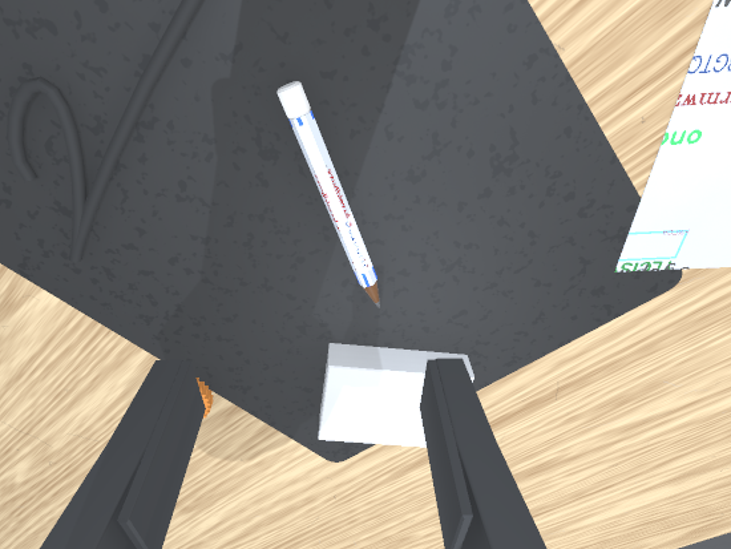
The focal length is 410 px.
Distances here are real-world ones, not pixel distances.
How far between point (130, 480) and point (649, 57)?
23.1cm

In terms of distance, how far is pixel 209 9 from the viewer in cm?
15.4

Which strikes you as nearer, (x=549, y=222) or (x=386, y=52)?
(x=386, y=52)

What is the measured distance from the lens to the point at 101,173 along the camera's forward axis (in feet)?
0.604

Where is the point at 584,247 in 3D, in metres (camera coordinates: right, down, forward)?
(0.116, -0.015, 0.225)

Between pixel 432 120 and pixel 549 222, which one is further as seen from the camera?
pixel 549 222

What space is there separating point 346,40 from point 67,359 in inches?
10.12

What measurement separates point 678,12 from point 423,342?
0.641 feet

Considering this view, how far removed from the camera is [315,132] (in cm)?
17.6

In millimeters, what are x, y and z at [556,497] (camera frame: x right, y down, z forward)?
(166, 195, 377)

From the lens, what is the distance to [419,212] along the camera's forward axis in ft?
0.685

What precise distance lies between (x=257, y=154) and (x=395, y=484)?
298 millimetres

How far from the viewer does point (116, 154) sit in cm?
18.0

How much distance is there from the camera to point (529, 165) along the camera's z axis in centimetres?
19.7

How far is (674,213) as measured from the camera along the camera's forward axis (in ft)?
0.705

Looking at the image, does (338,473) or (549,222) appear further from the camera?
(338,473)

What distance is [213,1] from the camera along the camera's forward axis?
0.153 metres
